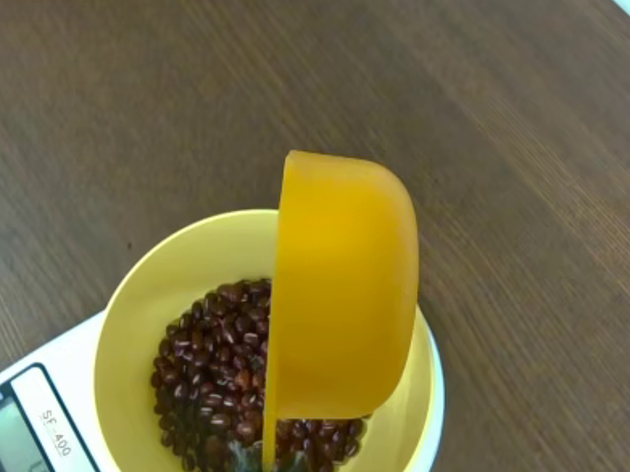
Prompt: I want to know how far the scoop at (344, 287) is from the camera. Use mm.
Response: The scoop at (344, 287) sits about 106 millimeters away.

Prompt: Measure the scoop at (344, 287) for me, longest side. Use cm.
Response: I'd say 5.9 centimeters.

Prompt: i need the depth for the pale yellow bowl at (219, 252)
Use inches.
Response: 8.4 inches from the camera.

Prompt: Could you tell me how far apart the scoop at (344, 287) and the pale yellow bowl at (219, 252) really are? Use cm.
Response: roughly 11.5 centimeters

